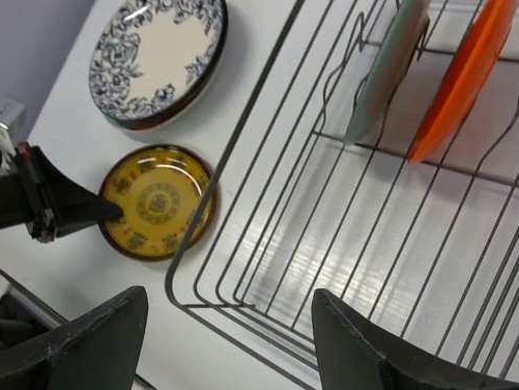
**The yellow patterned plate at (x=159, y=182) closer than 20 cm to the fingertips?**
No.

